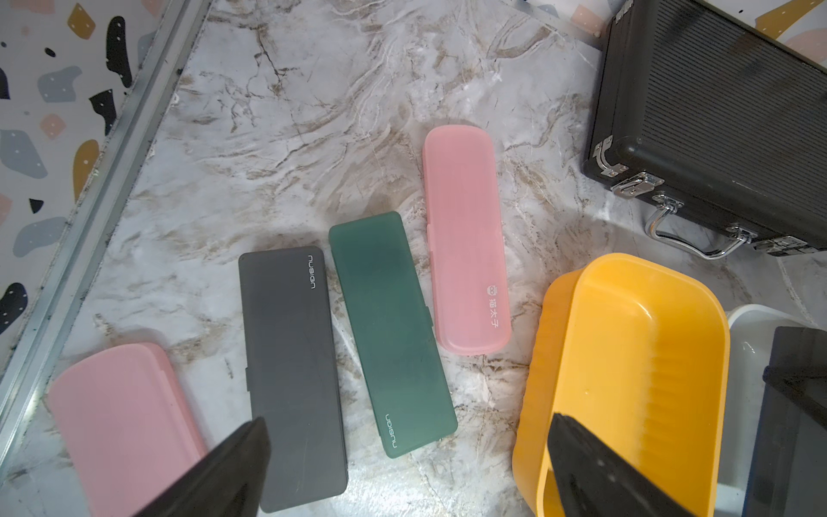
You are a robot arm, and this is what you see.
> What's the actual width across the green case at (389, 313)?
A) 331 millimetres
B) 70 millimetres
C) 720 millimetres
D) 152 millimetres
B
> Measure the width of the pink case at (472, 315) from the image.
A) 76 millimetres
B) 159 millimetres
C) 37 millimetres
A
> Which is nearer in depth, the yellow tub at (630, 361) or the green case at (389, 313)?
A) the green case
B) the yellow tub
A
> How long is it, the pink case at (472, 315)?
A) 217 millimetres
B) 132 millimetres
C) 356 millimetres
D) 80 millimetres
A
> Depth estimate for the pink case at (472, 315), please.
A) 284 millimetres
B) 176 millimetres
A
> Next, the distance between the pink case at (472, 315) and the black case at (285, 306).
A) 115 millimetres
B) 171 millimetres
B
